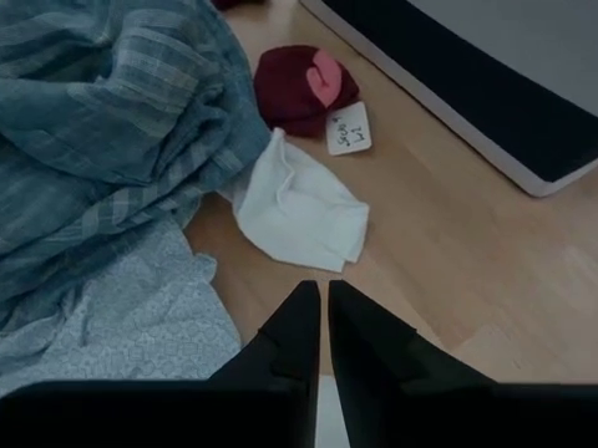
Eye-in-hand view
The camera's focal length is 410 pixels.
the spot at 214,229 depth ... 0.299 m
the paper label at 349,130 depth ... 0.347 m
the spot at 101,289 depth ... 0.244 m
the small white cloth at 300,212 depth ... 0.298 m
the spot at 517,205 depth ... 0.319 m
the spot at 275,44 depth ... 0.413 m
